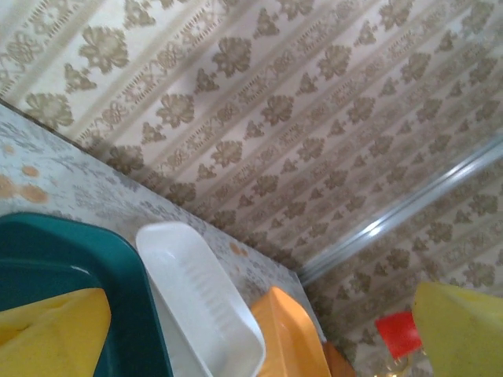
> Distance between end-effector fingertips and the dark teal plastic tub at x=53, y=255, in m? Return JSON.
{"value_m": 0.324}
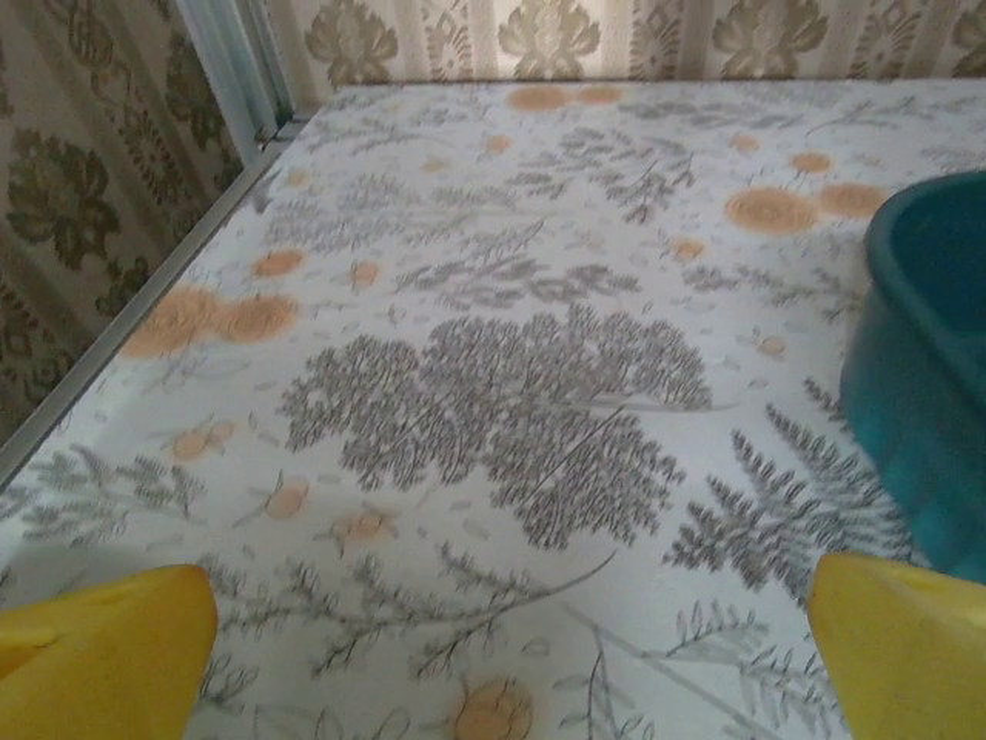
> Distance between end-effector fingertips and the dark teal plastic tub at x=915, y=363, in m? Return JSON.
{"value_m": 0.115}
